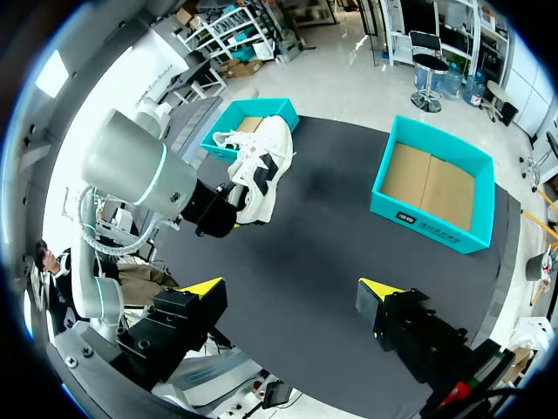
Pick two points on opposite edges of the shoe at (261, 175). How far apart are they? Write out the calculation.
Real size ≈ 21.8 cm
Edges: (251, 133), (271, 215)
Apparent size = √((271 − 251)² + (215 − 133)²) = 84 px
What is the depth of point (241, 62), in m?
2.62
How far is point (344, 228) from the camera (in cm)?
55.0
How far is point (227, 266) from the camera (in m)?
0.66
